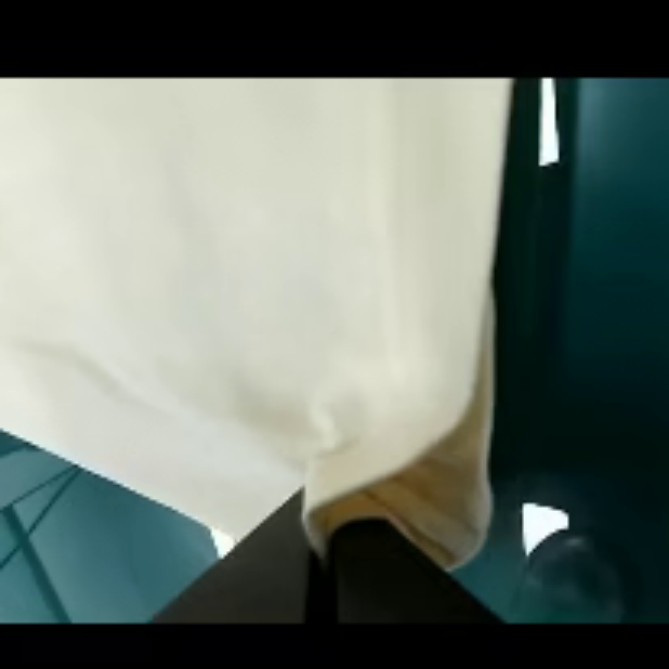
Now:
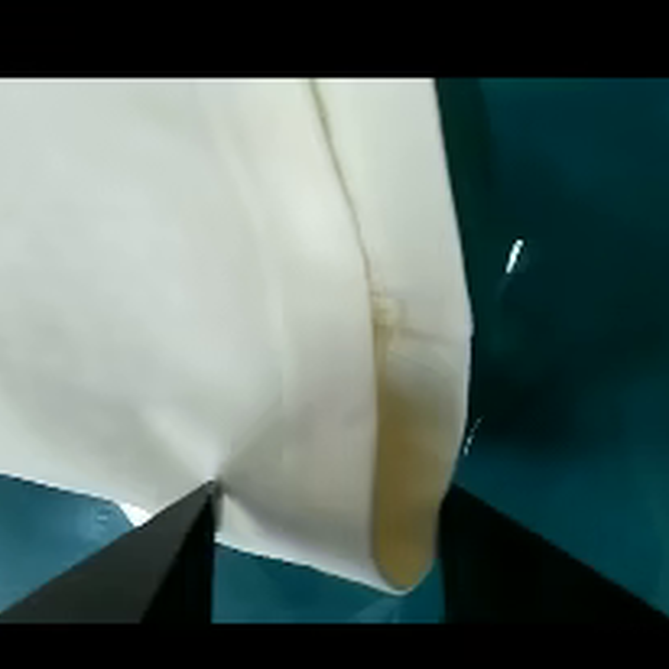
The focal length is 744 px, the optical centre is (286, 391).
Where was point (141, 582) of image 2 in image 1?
on the gripper
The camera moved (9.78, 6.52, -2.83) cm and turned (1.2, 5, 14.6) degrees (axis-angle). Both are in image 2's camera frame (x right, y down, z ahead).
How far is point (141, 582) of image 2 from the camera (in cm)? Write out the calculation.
Same point in image 1: it moves with the camera, so can't triangulate
Depth by eye ≈ 11.7 cm
